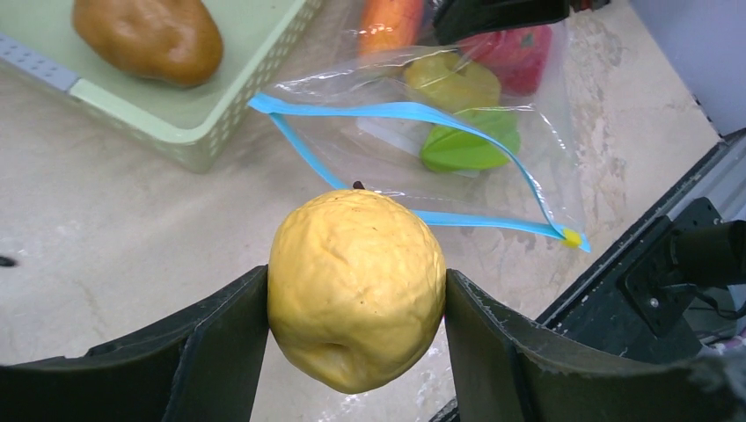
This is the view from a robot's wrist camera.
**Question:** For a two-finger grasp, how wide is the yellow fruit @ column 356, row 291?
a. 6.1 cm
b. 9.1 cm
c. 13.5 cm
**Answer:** a.

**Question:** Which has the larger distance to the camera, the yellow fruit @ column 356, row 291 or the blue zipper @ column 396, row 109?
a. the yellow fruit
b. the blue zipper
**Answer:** b.

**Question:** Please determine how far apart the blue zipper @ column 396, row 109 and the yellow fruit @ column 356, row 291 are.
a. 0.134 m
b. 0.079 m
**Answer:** a.

